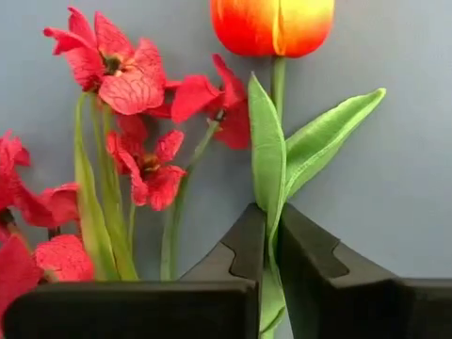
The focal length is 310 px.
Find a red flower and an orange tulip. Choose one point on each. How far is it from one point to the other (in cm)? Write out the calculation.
Red flower: at (114, 69), depth ≈ 9.0 cm
Orange tulip: at (263, 27), depth ≈ 8.4 cm
Offset across the image ≈ 4.5 cm
Depth offset = 9.0 − 8.4 = 0.6 cm
Straight-line distance = √(offset across the image² + depth offset²) = √(4.5² + 0.6²) = 4.5 cm
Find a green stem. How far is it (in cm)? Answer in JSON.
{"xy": [173, 222], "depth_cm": 10.9}
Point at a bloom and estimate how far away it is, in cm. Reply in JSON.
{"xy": [156, 177], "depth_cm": 9.9}
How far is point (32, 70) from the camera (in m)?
0.11
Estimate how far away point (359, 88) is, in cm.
10.9
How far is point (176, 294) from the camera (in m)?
0.03
